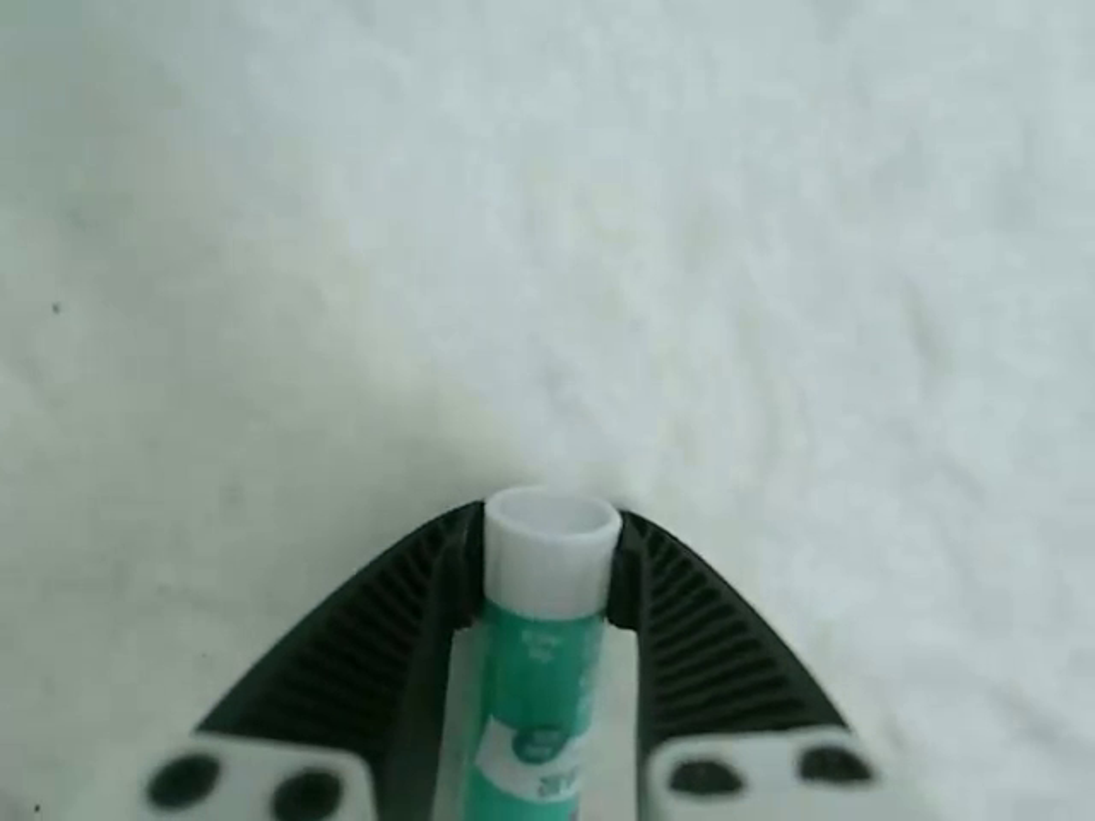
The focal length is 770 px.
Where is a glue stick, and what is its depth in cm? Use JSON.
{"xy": [550, 539], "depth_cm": 11.7}
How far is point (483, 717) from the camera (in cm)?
12.7
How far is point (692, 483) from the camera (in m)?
0.153
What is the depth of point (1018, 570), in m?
0.157
